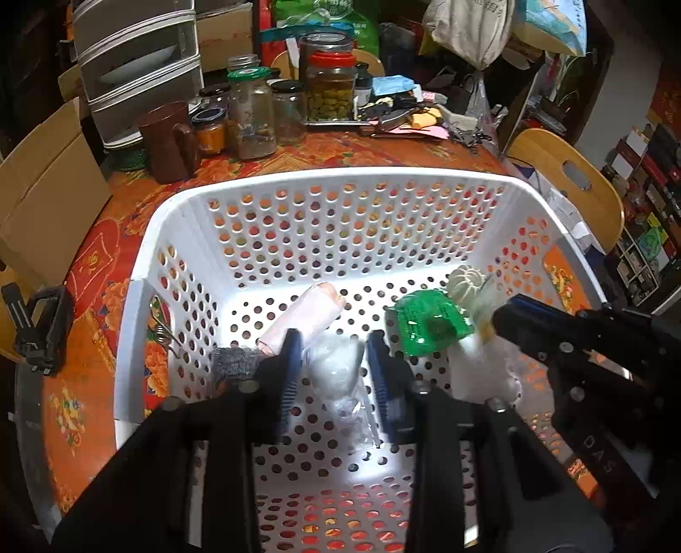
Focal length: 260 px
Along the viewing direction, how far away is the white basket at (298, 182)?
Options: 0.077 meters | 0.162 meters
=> 0.162 meters
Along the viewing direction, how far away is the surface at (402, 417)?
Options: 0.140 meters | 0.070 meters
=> 0.070 meters
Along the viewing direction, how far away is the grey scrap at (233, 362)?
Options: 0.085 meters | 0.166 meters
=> 0.166 meters
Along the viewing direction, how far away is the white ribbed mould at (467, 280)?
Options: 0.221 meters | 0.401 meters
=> 0.221 meters
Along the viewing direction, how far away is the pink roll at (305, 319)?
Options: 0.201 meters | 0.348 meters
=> 0.201 meters
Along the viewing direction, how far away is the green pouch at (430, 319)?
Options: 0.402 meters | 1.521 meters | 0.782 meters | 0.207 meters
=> 0.207 meters
